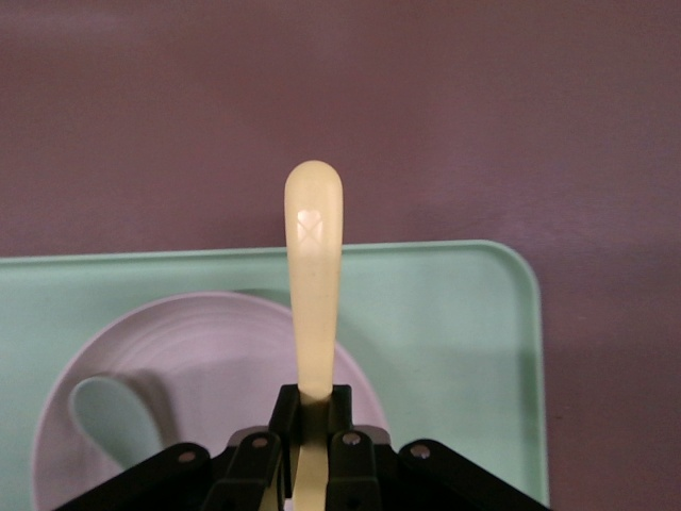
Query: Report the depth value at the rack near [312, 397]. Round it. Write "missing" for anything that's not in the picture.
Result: missing
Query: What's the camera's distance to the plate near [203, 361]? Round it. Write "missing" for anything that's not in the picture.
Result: 24 cm.
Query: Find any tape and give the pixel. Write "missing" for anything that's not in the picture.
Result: missing
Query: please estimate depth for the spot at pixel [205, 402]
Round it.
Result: 24 cm.
